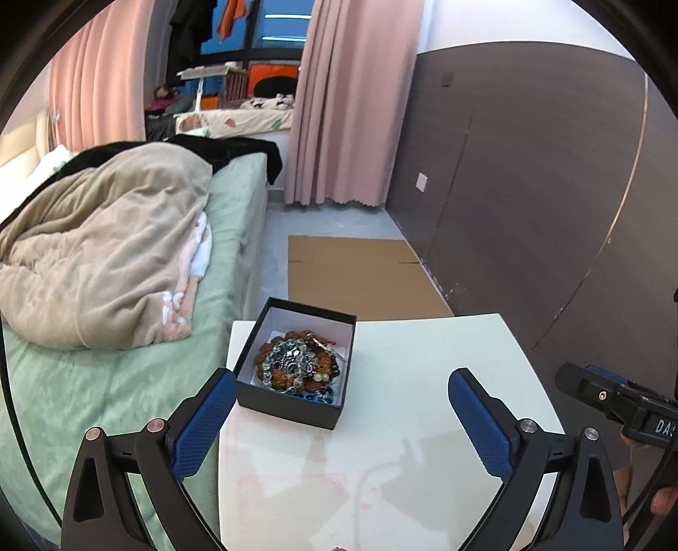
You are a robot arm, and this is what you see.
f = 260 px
Looking through the camera, the spot at (396, 336) is about 14.1 in away.
From the lens, the spot at (517, 125) is about 23.7 in away.
Between the spot at (459, 101) and the spot at (246, 94), the greater distance from the camera belongs to the spot at (246, 94).
The distance from the camera to the spot at (455, 229) exceeds that to the spot at (219, 471) by 33.6 in.
The depth of the spot at (422, 219) is 51.8 in.
As the crow flies, the spot at (517, 125) to the spot at (396, 336) is 34.1 in.
